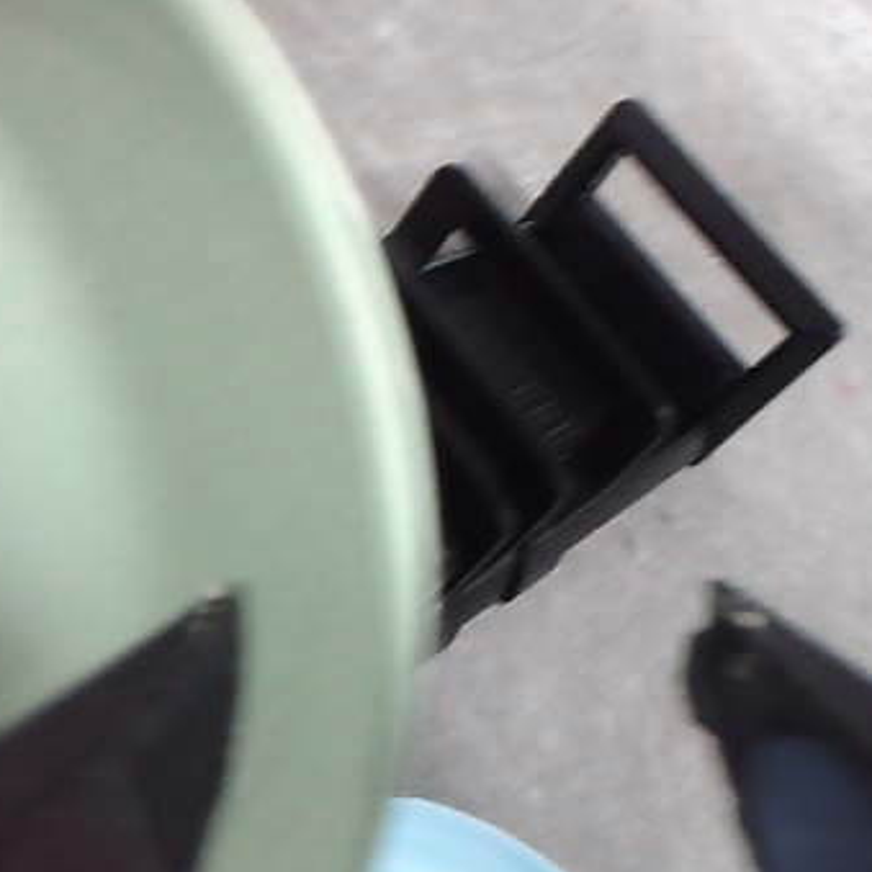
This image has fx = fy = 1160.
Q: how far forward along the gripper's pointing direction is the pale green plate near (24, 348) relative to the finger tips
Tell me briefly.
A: Roughly 6.6cm ahead of the tips.
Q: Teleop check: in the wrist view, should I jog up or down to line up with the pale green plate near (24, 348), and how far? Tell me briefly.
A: Target offset 1.1cm up.
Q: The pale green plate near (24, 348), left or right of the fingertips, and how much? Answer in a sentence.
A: My estimate is 7.3cm to the left.
